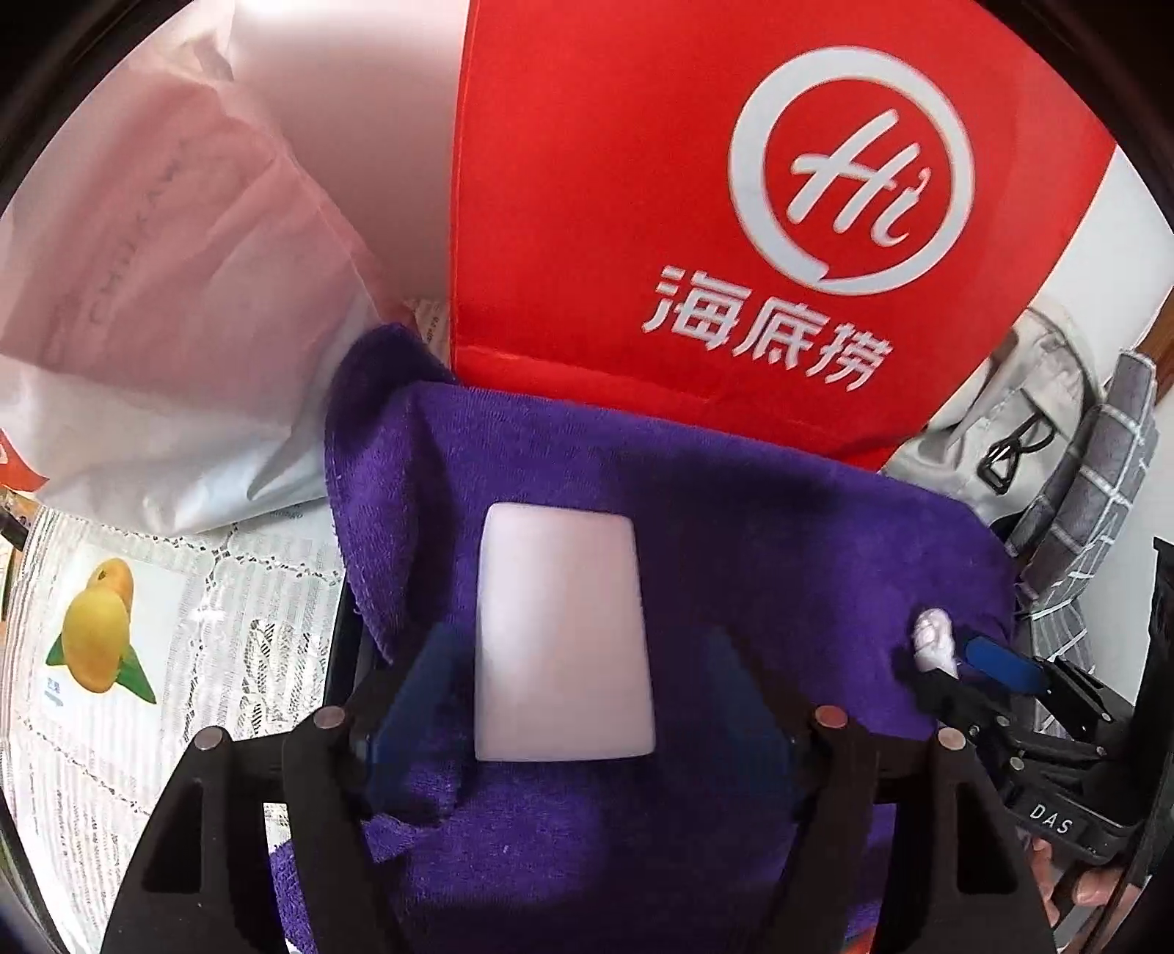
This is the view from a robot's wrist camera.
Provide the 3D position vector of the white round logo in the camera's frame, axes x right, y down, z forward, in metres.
[0.045, -0.092, 0.086]
